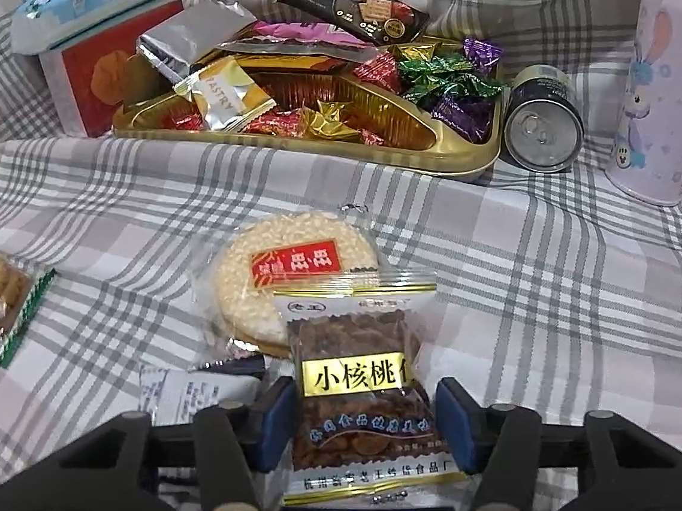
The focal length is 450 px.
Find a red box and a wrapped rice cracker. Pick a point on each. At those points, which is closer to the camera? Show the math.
Red box: pixel (100, 65), depth: about 31.4 cm
Wrapped rice cracker: pixel (292, 269), depth: about 19.3 cm
Comparison: 19.3 < 31.4
Answer: wrapped rice cracker
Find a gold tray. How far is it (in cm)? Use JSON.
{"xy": [454, 158], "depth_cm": 25.0}
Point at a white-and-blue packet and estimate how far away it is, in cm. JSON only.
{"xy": [190, 392], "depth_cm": 14.5}
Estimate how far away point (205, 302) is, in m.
0.204
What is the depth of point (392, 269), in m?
0.209
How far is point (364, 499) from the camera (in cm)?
11.9
